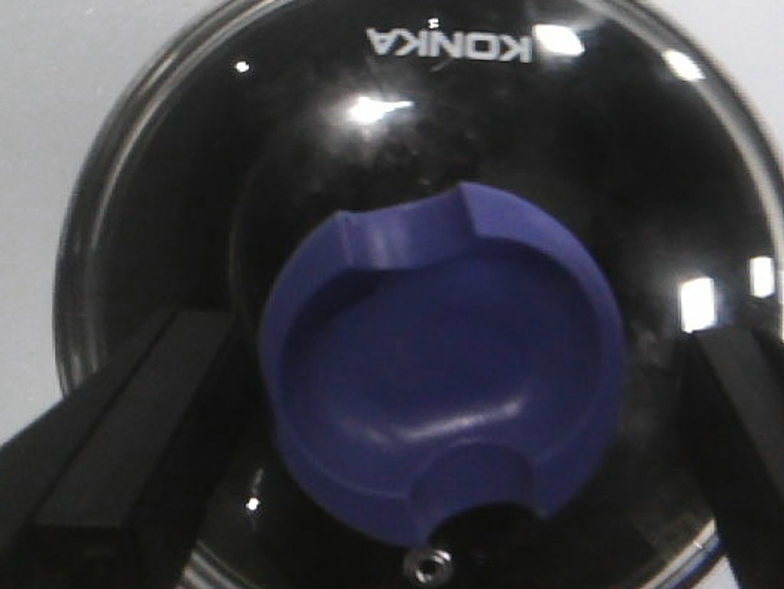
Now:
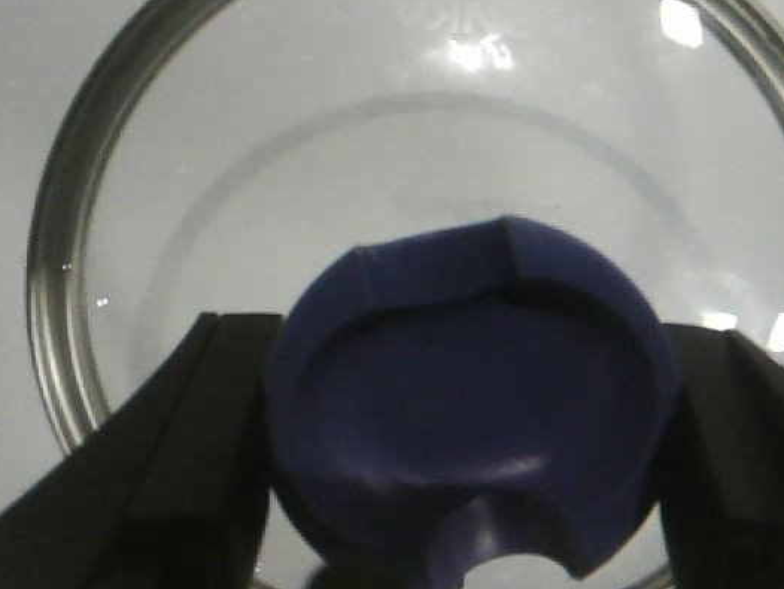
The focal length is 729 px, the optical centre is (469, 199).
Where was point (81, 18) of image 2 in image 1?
out of view
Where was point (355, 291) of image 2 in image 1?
on the gripper
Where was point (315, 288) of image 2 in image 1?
on the gripper
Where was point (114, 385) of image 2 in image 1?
out of view
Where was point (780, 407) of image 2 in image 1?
on the gripper
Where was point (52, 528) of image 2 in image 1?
on the gripper
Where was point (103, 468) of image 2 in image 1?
on the gripper
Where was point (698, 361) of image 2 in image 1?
on the gripper
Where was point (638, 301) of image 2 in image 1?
on the gripper
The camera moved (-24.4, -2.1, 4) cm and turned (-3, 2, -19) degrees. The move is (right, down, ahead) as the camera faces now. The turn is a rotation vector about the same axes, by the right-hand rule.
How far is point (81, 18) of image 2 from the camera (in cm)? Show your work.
Match in image 1: out of view, so can't triangulate
Estimated depth ≈ 19.8 cm
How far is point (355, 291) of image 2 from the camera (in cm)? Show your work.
Match in image 1: it moves with the camera, so can't triangulate
Estimated depth ≈ 8.2 cm
